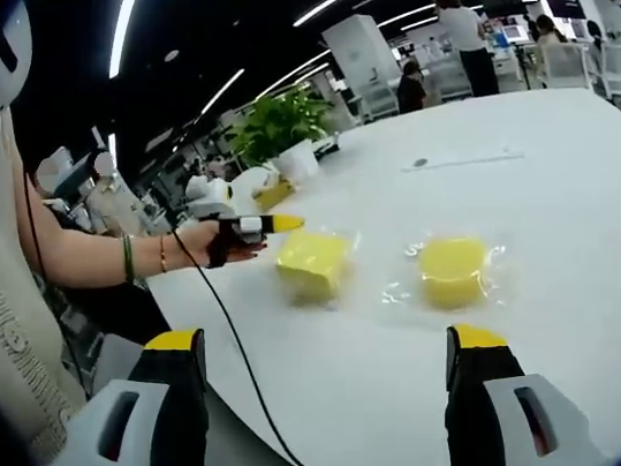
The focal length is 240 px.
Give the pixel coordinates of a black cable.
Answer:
[241, 346]

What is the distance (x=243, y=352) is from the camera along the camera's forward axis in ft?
1.06

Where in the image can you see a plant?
[279,121]

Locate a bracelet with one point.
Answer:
[129,260]

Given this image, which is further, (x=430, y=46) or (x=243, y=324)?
(x=430, y=46)

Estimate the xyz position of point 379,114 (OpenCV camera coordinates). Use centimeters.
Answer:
(101.1, -175.6, 320.8)

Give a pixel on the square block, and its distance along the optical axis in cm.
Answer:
(311,265), 34.6 cm

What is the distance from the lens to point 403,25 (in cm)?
368.4

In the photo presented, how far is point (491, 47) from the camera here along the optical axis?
1.37 m

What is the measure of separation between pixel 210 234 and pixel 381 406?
0.32 m

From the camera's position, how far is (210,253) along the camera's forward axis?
0.36 m

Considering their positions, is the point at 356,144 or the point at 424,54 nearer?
the point at 356,144

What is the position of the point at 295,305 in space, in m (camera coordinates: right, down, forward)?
(-0.024, 0.110, 0.359)

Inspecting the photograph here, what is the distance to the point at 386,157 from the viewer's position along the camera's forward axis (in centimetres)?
65.0

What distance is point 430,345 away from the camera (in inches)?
7.95

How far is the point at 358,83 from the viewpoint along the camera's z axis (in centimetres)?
442.9

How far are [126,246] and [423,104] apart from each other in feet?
9.43

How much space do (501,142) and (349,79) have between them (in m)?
5.14

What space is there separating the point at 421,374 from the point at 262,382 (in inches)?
7.66

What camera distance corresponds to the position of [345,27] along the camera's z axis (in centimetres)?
376.3

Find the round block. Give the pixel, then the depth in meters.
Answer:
(453,271), 0.214 meters

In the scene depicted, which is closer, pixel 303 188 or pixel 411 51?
pixel 303 188
